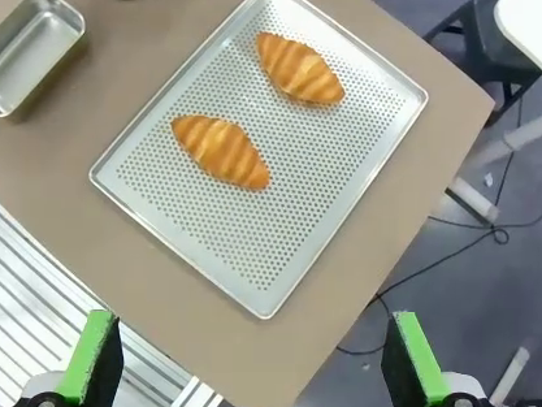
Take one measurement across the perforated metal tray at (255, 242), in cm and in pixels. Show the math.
Real span ≈ 31.0 cm
Opposite edges: (174, 75), (350, 210)
Span in pixels = √((350 − 174)² + (210 − 75)²) = 222 px
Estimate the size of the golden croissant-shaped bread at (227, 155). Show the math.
Real span ≈ 12.9 cm
Opposite edges: (192, 115), (257, 189)
Span in pixels = √((257 − 192)² + (189 − 115)²) = 98 px
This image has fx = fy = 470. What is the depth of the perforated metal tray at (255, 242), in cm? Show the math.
Distance = focal length × real span / span in pixels = 470 × 31.0 / 222 = 65.6 cm
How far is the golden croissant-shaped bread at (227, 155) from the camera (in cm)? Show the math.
Distance = focal length × real span / span in pixels = 470 × 12.9 / 98 = 61.9 cm
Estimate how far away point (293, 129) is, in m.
0.648
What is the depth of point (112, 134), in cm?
62.9
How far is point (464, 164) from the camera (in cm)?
140.4
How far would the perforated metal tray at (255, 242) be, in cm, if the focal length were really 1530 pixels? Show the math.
Distance = focal length × real span / span in pixels = 1530 × 31.0 / 222 = 213.6 cm
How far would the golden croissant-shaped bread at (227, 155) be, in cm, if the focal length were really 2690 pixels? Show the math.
Distance = focal length × real span / span in pixels = 2690 × 12.9 / 98 = 354.1 cm
